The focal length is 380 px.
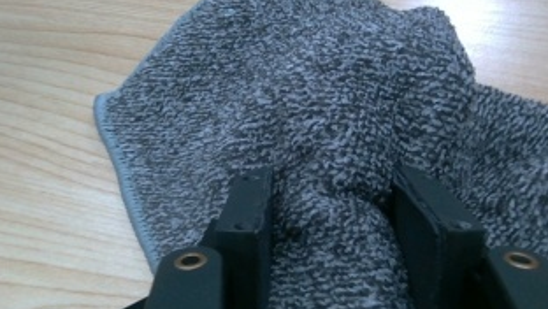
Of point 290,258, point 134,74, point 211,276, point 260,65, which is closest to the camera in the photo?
point 211,276

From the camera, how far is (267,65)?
14.1cm

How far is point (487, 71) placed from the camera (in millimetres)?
158

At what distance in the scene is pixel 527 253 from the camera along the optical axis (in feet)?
0.214

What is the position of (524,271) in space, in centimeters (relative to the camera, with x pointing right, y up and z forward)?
(4.2, -2.0, 6.0)

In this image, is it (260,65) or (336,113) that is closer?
(336,113)

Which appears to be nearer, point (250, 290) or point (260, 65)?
point (250, 290)

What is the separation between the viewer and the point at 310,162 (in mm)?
100

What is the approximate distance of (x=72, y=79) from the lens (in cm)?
18.3

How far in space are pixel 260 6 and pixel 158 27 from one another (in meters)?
0.064

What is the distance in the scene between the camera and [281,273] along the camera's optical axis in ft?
0.286

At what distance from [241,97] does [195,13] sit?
54 millimetres

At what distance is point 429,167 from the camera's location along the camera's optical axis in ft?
0.353

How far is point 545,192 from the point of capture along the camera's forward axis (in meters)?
0.096

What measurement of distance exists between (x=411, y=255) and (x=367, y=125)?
37 millimetres

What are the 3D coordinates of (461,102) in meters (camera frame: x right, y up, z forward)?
(0.058, 0.016, 0.114)

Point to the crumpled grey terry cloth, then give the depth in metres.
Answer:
[343,97], 0.109 metres
